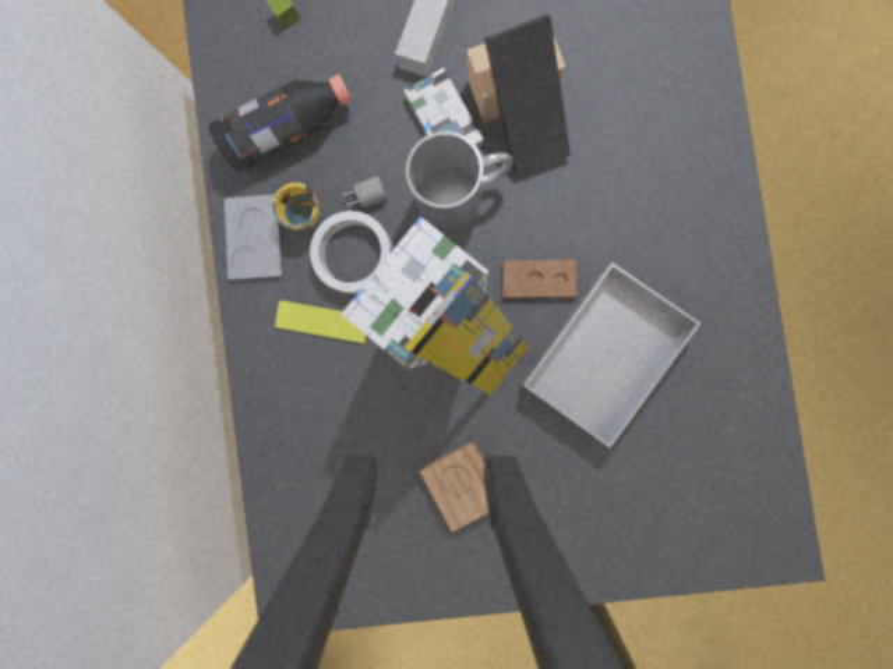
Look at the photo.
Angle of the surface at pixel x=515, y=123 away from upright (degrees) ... 50
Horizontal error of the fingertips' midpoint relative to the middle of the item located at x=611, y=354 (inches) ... 6.4
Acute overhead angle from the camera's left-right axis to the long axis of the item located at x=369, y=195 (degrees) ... 19
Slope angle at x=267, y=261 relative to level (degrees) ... 0
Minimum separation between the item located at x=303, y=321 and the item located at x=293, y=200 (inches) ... 3.5
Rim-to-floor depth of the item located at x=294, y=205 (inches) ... 1.5
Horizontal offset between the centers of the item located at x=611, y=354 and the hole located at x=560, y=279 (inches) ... 4.0
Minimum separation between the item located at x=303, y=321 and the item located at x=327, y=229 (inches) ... 0.9
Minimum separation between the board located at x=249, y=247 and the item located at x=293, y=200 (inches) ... 0.6
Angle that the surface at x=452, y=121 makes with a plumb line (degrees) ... 90
